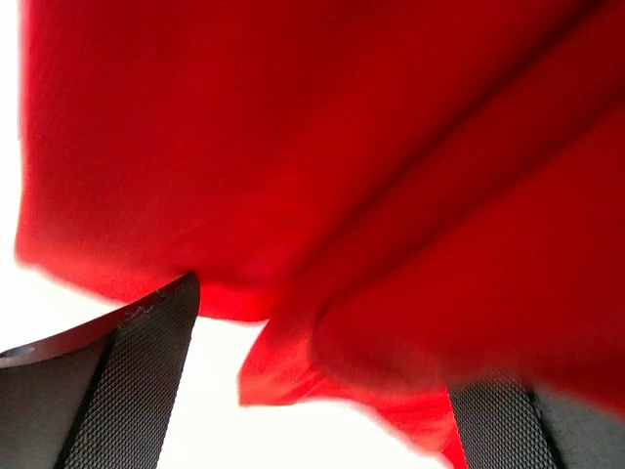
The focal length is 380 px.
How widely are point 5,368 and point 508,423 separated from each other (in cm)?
10.3

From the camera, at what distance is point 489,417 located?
0.098m

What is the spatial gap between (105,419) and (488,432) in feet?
0.309

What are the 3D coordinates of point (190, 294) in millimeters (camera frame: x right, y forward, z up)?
(-46, 142, -21)

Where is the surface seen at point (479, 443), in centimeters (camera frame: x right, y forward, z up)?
(4.5, 10.5, -5.7)

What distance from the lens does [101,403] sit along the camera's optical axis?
83 millimetres

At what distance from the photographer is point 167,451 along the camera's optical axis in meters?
0.278

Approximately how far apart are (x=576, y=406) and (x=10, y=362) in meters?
0.102

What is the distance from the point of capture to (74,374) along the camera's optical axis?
0.074 meters

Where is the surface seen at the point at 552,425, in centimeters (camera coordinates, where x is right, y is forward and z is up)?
(4.5, 7.3, -3.6)

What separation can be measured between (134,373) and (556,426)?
9.6 cm

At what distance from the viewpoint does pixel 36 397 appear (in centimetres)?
6.5

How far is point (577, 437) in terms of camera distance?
0.220ft

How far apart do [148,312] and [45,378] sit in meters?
0.041

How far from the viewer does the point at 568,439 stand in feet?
0.227

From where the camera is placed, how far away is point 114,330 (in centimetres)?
9.2

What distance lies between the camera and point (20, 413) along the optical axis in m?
0.061

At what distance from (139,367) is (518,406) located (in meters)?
0.094
